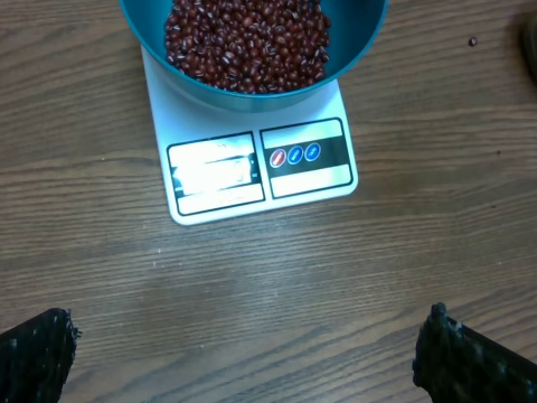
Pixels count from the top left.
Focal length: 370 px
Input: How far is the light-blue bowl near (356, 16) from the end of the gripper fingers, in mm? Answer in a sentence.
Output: The light-blue bowl lies roughly 243 mm from the fingertips.
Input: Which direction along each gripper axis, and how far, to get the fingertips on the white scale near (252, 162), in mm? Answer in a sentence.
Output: Using the gripper's own axes, the move from the fingertips to the white scale near (252, 162) is 1 mm to the right, 26 mm down and 200 mm forward.
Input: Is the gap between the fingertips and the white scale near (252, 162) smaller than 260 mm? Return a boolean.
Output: true
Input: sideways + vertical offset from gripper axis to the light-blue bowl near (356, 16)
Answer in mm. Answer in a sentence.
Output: In the gripper's own frame, pointing the fingers straight at the light-blue bowl near (356, 16) calls for a shift of 74 mm to the right and 78 mm up.
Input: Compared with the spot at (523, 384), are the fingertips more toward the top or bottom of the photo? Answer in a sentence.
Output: The fingertips are closer to the top edge than the spot at (523, 384).
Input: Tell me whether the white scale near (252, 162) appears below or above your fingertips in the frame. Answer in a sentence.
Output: In the frame, the white scale near (252, 162) is above the fingertips.
